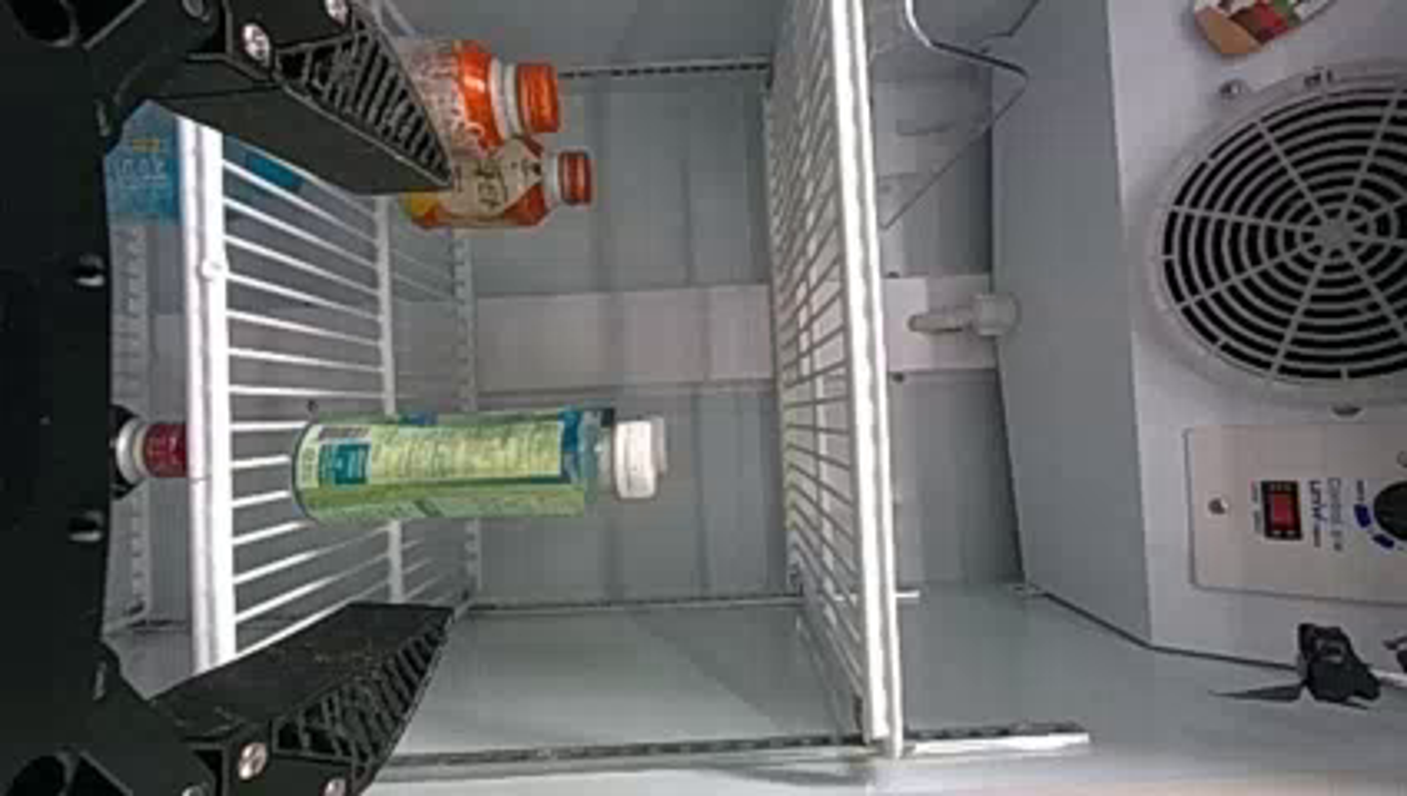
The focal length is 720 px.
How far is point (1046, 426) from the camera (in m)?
0.559
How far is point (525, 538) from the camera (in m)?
0.654
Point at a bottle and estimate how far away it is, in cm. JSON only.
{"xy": [489, 97], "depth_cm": 38.3}
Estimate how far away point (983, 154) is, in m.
0.650
